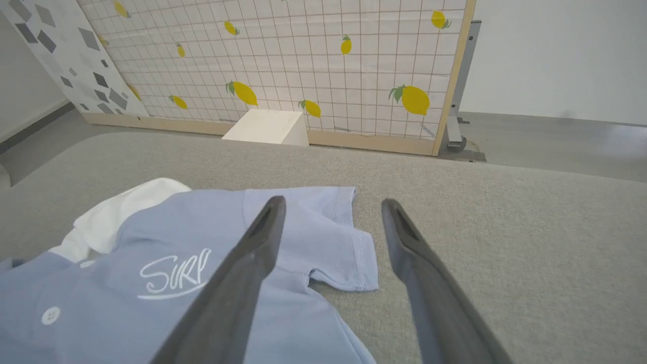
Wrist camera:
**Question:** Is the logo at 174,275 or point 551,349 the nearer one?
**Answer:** Point 551,349

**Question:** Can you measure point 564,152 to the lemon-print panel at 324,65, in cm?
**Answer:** 84.2cm

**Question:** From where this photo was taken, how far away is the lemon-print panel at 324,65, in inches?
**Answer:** 29.7in

